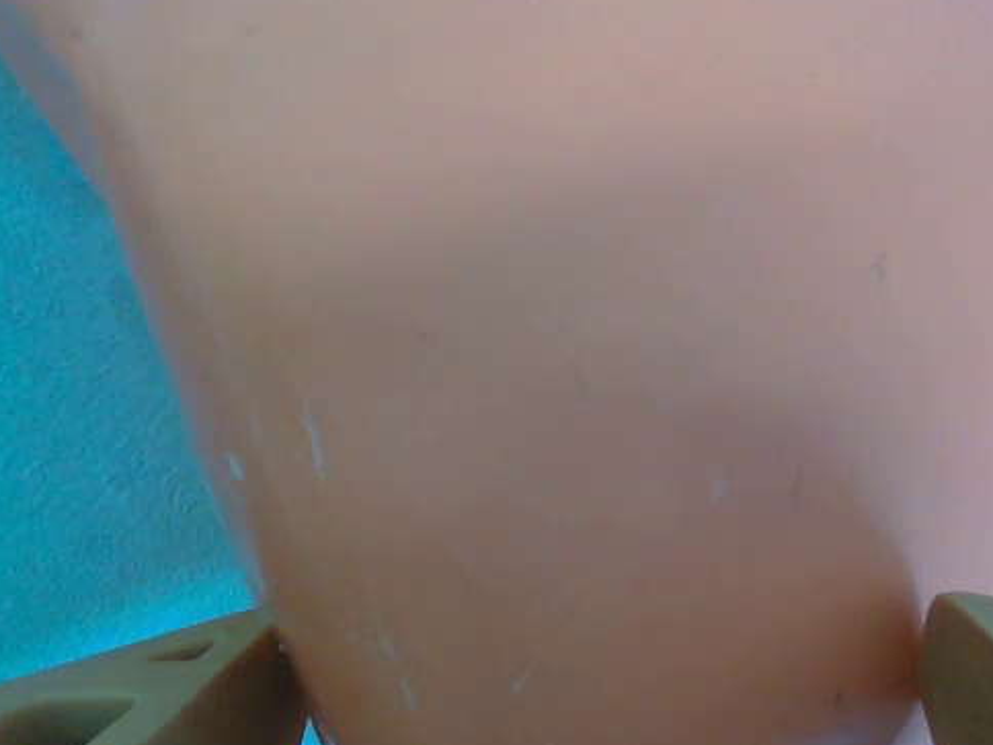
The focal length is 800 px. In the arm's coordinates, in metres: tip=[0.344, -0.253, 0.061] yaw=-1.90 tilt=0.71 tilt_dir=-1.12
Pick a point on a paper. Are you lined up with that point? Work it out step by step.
Paper: at (628, 267)
Spot straight below the gripper: (605, 635)
Error right in the image ≈ -0.001 m
Error up in the image ≈ 0.042 m
Image right, in the arm's axes = (cos(yaw), sin(yaw)) = (cos(-1.90), sin(-1.90)) = (-0.323, -0.946)
Image up, in the arm's axes = (-sin(yaw), cos(yaw)) = (0.946, -0.323)
Move = error right · image right + error up · image up = -0.001 · (-0.323, -0.946) + 0.042 · (0.946, -0.323) = (0.040, -0.013) m
New position = tip + move = (0.344, -0.253) + (0.040, -0.013) = (0.384, -0.266) m
Distance to move = √(0.040² + (-0.013)²) = 0.042 m
Lined up (within 0.02 m)? 0.042 ≥ 0.02, so no
